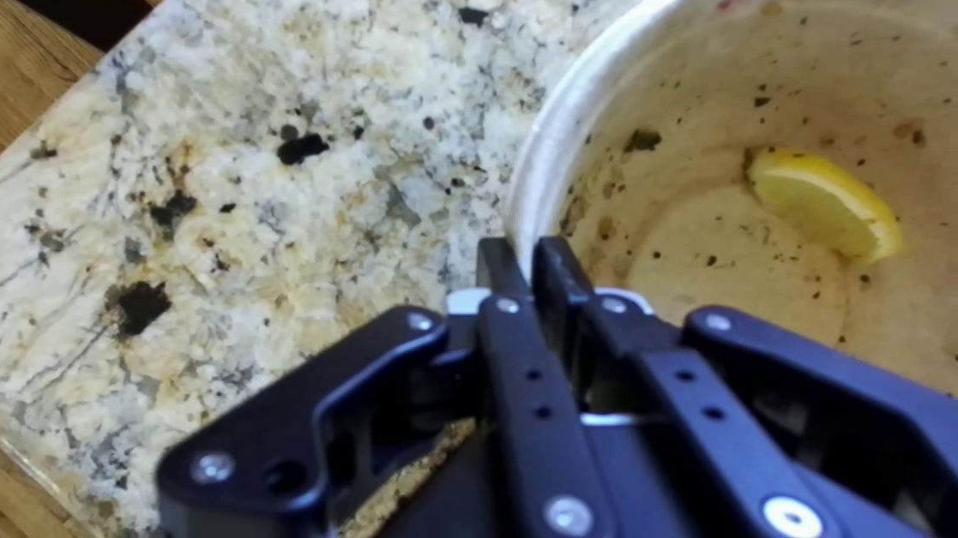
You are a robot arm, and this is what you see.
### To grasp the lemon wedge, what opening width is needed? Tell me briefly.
Something like 2.5 centimeters.

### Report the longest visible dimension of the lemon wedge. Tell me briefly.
Somewhere around 5.8 centimeters.

